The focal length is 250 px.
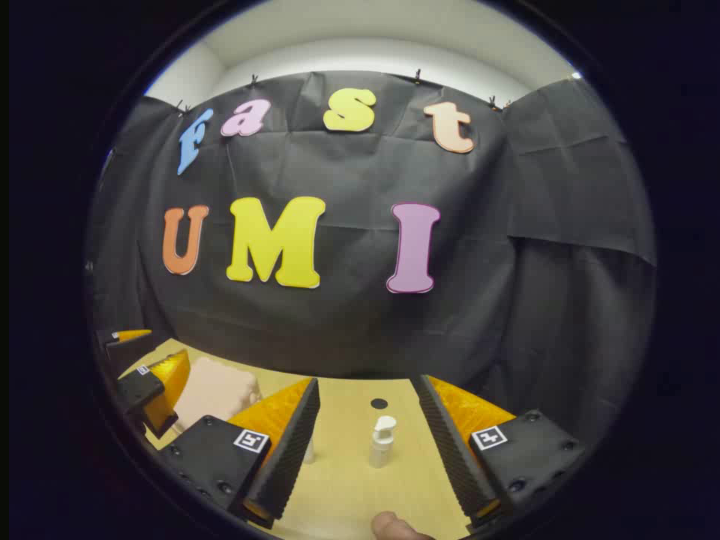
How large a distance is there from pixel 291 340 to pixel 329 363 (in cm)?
16.4

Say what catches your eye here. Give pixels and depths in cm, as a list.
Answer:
- white pump bottle [382,441]: 36.6 cm

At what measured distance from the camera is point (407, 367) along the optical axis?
812 mm

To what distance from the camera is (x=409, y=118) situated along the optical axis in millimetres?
742

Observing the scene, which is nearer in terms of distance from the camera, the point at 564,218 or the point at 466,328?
the point at 564,218

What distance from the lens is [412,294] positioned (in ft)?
2.585

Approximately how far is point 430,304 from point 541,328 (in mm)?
439

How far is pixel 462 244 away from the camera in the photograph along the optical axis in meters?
0.814

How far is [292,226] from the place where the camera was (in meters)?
0.738

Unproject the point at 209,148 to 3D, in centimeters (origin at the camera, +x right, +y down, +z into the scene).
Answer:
(-58.7, -56.1, 71.9)

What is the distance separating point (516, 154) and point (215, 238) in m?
1.217

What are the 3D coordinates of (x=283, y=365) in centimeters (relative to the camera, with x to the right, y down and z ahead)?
(-27.9, 38.4, 79.7)

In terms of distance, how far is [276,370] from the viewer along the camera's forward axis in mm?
798

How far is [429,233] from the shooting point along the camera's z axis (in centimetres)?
76.4

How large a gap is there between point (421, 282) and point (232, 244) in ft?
2.114

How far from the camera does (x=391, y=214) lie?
0.752 m

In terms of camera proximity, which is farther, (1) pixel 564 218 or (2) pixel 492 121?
(2) pixel 492 121
